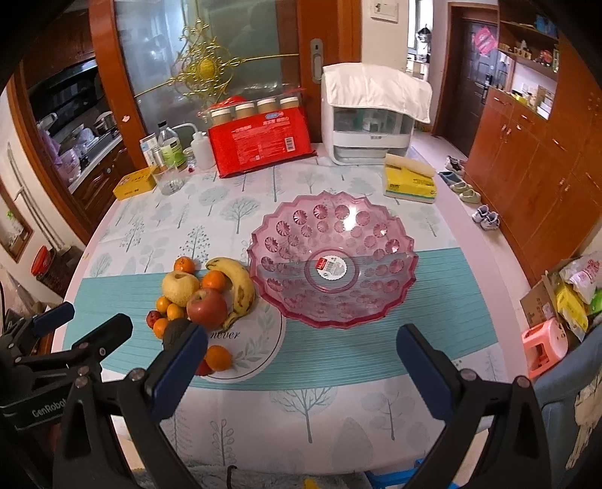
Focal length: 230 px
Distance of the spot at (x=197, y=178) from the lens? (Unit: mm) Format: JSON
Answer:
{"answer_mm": 644}
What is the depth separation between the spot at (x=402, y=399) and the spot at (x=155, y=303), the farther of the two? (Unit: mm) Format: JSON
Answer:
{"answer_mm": 117}
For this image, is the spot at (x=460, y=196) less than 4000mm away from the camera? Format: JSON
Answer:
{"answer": true}
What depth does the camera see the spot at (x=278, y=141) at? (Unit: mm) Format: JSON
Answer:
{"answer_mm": 592}
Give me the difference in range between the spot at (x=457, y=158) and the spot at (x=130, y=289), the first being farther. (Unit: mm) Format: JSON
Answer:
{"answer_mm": 1731}
